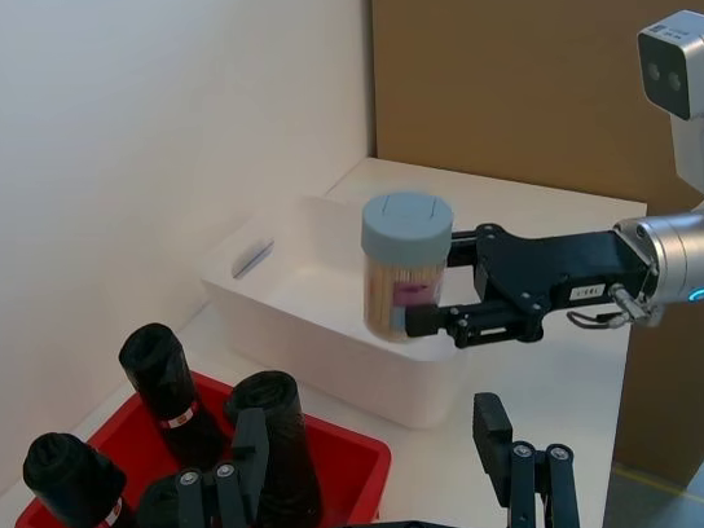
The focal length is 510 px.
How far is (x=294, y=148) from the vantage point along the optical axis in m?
0.779

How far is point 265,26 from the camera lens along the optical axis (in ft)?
2.148

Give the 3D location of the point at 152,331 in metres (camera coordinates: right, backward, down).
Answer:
(-0.157, -0.399, 0.053)

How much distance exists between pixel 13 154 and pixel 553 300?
0.426m

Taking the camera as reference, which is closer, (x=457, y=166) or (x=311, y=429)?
(x=311, y=429)

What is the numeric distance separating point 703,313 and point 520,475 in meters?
0.892

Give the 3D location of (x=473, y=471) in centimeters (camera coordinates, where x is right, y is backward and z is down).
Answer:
(10.9, -46.5, 18.8)

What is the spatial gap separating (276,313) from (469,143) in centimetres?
55.2

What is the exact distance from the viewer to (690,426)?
98.4 cm

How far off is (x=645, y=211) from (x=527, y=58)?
0.299 m

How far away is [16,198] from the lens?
421 millimetres

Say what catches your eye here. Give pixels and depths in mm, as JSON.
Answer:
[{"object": "brown board", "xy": [554, 64], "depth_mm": 764}]

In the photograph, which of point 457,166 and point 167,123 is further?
point 457,166

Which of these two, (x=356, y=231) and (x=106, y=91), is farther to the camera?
(x=356, y=231)

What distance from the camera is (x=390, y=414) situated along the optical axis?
0.498 m

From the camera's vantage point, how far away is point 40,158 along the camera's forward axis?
16.96 inches

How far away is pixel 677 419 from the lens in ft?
3.250

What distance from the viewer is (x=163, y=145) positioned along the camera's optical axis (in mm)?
550
